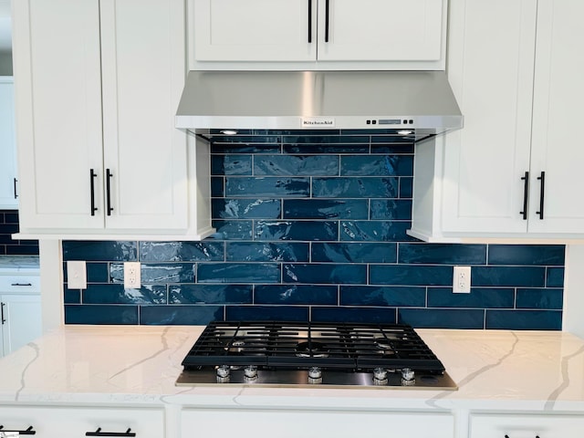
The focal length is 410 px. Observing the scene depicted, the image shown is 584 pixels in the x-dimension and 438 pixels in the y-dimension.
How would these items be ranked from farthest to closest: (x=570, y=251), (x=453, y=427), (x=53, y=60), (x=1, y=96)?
(x=1, y=96) → (x=570, y=251) → (x=53, y=60) → (x=453, y=427)

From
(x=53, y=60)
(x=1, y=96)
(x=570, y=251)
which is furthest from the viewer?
(x=1, y=96)

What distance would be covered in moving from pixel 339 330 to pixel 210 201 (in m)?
0.85

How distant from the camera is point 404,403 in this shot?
132 centimetres

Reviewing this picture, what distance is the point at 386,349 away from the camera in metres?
1.56

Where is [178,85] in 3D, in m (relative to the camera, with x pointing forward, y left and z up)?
(1.58, 0.44, 0.52)

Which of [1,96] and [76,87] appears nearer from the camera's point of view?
[76,87]

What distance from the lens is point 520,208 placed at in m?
1.58

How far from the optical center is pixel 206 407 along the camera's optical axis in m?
1.36

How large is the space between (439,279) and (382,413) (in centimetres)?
82

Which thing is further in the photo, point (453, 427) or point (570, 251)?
point (570, 251)

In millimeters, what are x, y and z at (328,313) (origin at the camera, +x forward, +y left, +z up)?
(1989, -177, -463)

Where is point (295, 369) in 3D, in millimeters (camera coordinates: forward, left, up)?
(1477, -12, -547)

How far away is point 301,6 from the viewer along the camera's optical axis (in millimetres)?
1526

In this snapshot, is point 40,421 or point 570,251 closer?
point 40,421

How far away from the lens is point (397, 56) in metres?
1.54

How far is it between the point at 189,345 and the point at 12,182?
2.66 meters

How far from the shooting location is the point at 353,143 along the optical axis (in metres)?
1.93

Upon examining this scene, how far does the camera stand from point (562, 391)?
136cm

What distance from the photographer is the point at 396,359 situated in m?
1.46

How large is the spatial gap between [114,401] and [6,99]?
3183 millimetres

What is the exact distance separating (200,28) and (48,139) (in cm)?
74

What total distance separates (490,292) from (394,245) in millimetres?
513
